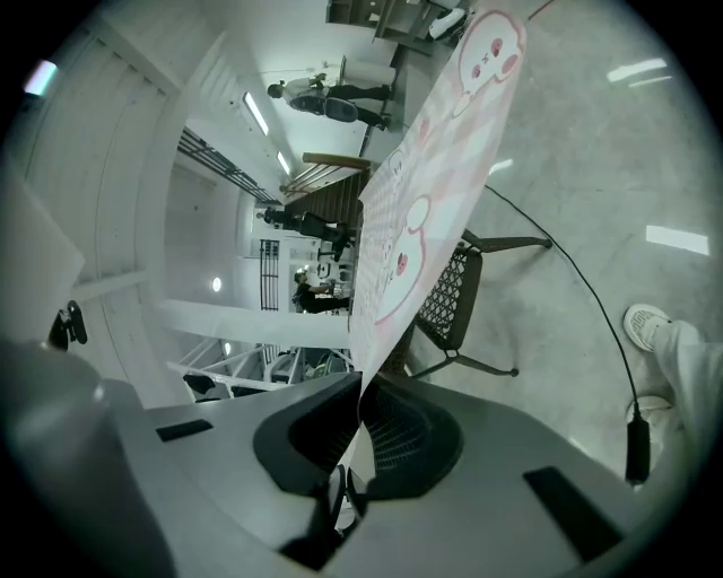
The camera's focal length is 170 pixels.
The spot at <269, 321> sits 145.1 centimetres from the camera.
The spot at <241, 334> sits 140.1 centimetres from the camera.
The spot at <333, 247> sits 291.1 centimetres from the camera.
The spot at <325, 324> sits 141.7 centimetres from the camera.
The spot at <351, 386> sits 8.3 centimetres from the camera.
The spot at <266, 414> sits 5.4 centimetres from the camera.
